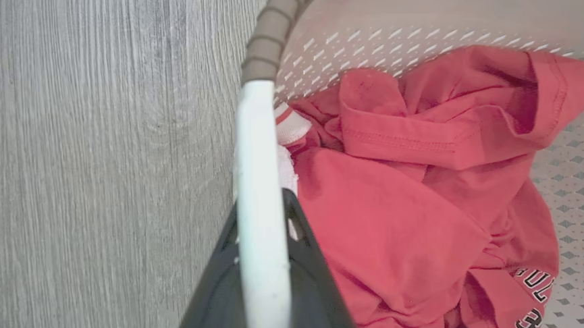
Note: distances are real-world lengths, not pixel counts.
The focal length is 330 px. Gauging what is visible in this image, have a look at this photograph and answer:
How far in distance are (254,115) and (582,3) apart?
18.3cm

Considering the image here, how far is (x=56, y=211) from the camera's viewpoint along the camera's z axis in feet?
0.690

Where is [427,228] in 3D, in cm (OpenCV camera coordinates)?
(7.7, 3.7, 19.1)

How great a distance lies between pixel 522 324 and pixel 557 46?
0.583 feet

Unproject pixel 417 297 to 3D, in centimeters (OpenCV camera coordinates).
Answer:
(7.1, 7.6, 19.2)

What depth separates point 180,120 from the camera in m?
0.238

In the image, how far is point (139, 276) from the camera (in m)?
0.225

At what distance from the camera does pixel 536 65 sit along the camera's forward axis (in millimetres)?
185

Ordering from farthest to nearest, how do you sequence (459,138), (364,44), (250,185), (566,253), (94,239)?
(566,253)
(94,239)
(459,138)
(364,44)
(250,185)

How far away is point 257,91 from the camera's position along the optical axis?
0.085 meters

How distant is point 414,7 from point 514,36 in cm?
7.4

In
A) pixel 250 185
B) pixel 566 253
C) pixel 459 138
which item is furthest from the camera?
pixel 566 253

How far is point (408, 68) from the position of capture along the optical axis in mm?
200

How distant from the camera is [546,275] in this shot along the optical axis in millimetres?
258

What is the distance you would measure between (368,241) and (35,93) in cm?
23.5

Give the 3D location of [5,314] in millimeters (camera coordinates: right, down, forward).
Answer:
(-185, 98, 199)

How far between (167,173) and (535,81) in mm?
241

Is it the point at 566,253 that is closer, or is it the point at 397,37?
the point at 397,37

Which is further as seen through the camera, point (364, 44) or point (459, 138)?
point (459, 138)

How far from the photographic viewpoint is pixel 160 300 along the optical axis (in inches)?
8.99

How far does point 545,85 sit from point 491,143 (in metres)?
0.041

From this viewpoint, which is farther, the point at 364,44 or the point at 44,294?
the point at 44,294

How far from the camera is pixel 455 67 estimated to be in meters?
0.191
